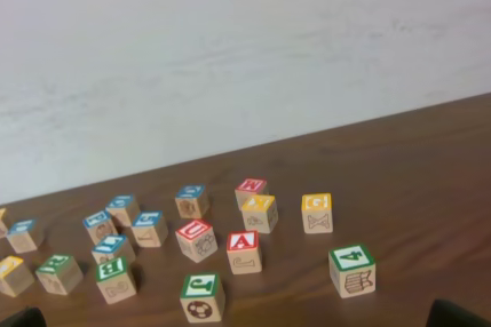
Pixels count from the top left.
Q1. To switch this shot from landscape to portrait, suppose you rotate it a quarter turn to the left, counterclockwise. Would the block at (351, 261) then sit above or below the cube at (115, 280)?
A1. above

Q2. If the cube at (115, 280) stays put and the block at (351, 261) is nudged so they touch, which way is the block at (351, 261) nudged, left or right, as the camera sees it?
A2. left

